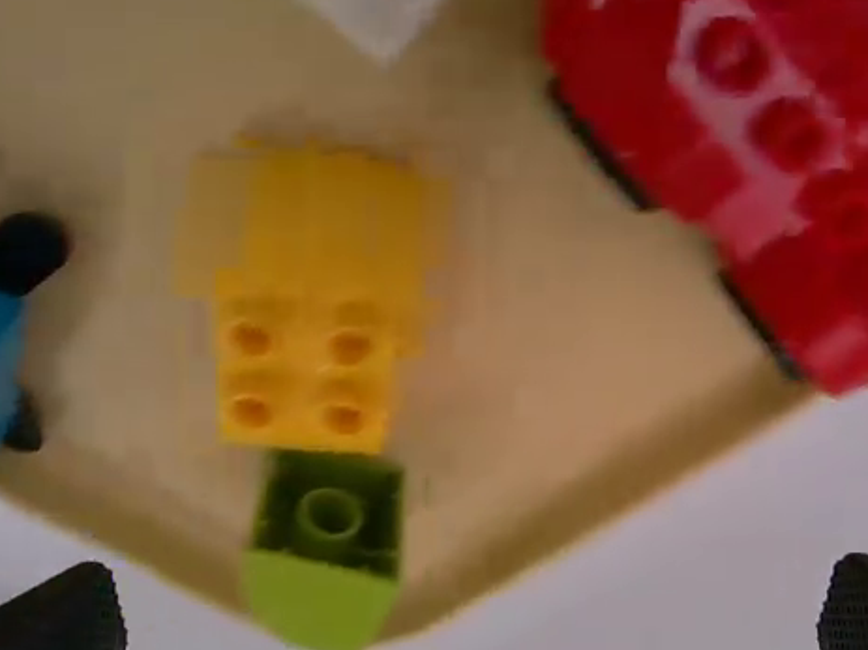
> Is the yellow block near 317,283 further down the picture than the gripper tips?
No.
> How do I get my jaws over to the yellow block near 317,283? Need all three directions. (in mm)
26 mm left, 26 mm up and 44 mm forward, relative to the hand.
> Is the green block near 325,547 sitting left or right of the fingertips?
From what I can see, left.
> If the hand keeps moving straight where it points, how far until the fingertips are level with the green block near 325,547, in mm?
The green block near 325,547 is 47 mm ahead.
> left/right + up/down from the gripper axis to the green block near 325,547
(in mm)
The alignment correction needed for the green block near 325,547 in the gripper's own frame is 31 mm left and 34 mm down.
